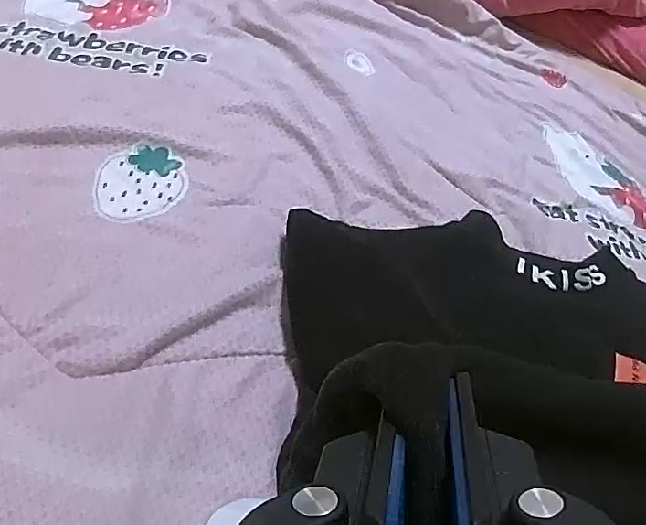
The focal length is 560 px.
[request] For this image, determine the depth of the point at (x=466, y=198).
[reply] roughly 45.8 cm
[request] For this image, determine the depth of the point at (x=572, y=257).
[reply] roughly 45.3 cm
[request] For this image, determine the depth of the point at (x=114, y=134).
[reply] roughly 36.8 cm
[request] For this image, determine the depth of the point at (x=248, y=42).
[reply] roughly 50.9 cm
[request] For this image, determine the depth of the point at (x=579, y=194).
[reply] roughly 52.6 cm
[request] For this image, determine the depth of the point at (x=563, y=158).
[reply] roughly 56.6 cm
